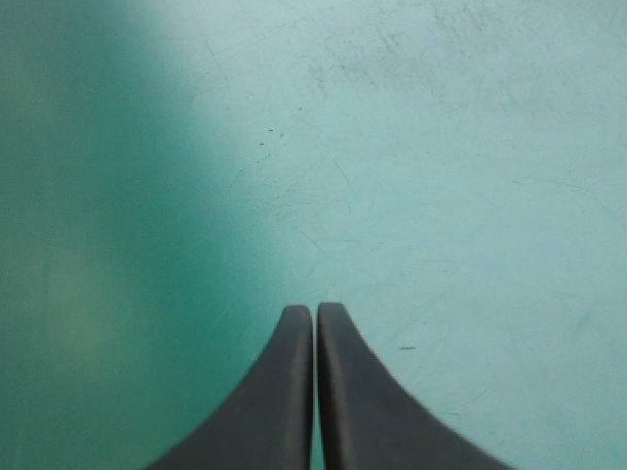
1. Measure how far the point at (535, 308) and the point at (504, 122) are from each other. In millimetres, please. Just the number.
138
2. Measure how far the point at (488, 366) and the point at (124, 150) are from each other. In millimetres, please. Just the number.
298
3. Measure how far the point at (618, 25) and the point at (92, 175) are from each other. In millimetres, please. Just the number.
420
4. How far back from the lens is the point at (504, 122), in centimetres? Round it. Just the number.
36
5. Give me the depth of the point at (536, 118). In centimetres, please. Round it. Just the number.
36
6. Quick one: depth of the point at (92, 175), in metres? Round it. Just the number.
0.38
